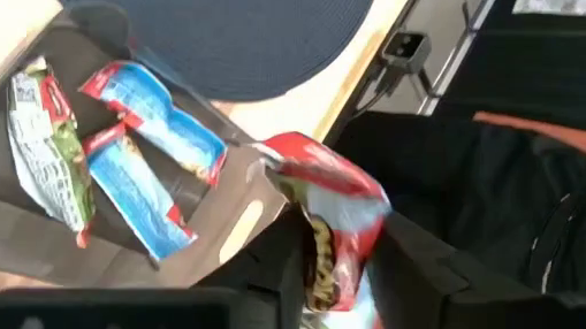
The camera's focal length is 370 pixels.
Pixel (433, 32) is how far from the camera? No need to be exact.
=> About 217cm.
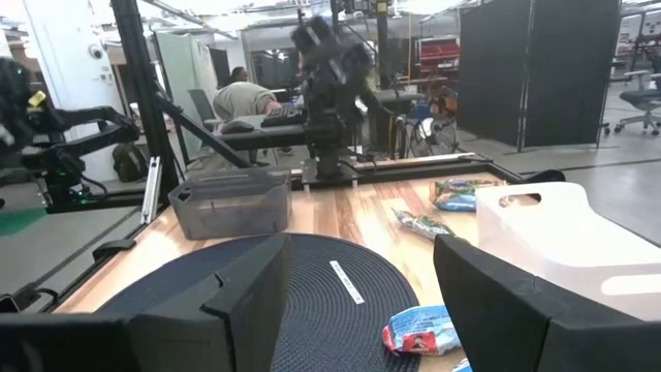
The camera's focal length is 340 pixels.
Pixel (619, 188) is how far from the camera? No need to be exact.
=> About 278cm.
